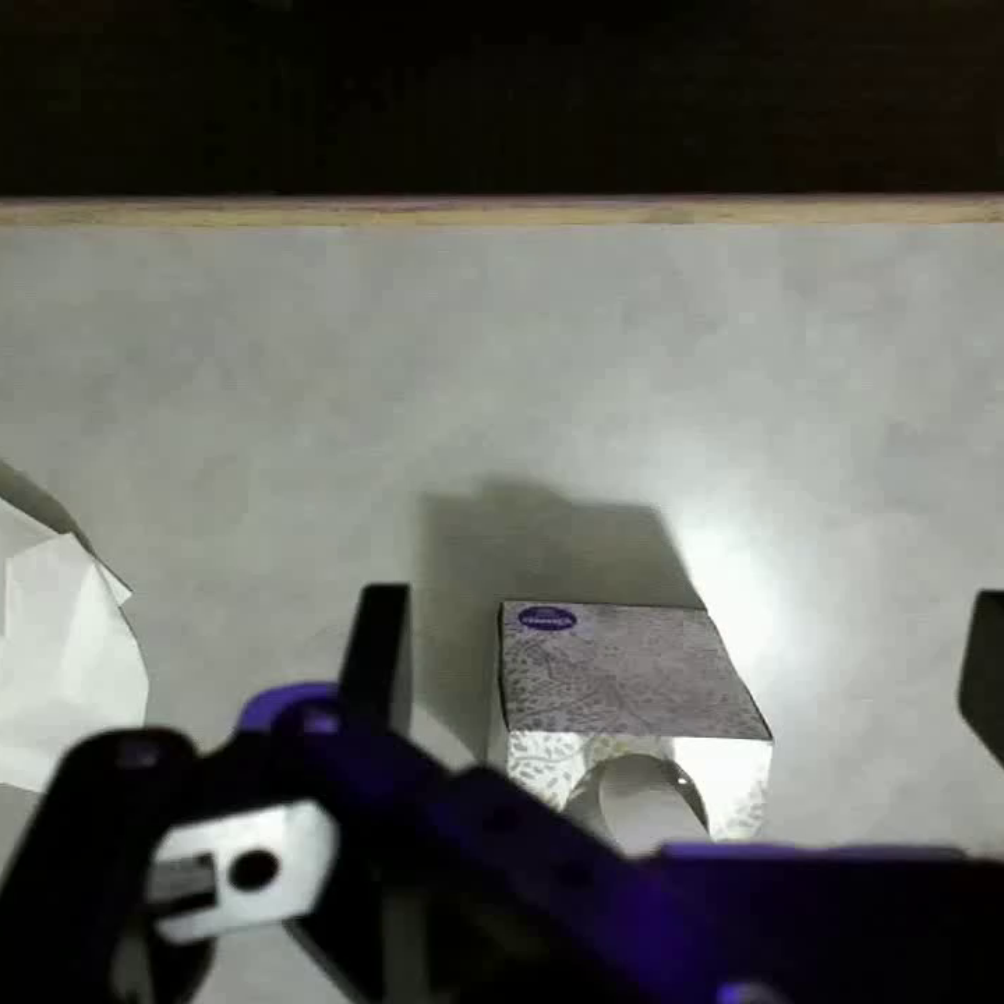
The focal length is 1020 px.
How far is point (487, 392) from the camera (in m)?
0.518
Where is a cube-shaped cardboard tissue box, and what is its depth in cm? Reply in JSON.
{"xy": [619, 692], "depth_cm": 46.3}
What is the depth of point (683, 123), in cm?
118.3
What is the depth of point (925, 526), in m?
0.542
